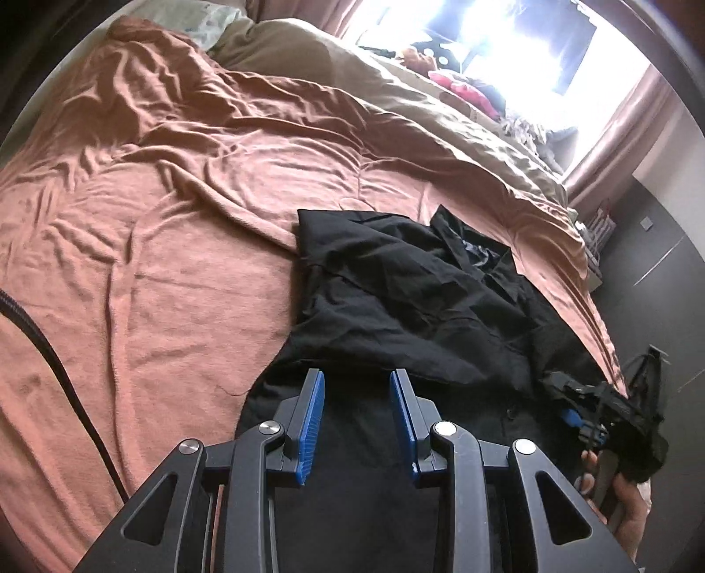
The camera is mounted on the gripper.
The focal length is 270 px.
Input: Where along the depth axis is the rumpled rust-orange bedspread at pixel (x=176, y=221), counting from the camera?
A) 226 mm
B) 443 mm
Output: A
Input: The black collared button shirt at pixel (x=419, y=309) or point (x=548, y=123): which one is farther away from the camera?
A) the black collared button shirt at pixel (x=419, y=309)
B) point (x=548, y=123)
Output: B
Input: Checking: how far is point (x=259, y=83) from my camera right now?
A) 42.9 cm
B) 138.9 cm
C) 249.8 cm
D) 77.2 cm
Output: A
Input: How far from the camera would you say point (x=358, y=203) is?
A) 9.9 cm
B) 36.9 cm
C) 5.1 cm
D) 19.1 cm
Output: B
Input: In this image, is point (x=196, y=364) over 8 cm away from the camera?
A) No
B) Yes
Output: B
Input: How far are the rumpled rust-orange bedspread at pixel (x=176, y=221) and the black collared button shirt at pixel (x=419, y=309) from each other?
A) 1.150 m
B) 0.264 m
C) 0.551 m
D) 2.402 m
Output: B
